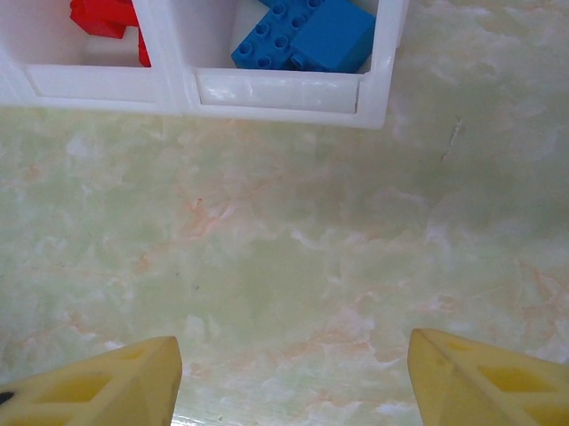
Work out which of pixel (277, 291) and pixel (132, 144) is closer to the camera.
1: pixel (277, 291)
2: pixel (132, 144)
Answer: 1
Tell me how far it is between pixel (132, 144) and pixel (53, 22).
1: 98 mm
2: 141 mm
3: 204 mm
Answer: 1
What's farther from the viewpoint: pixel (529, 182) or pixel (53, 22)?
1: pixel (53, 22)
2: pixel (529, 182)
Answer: 1
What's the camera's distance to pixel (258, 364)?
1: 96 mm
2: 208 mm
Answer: 2
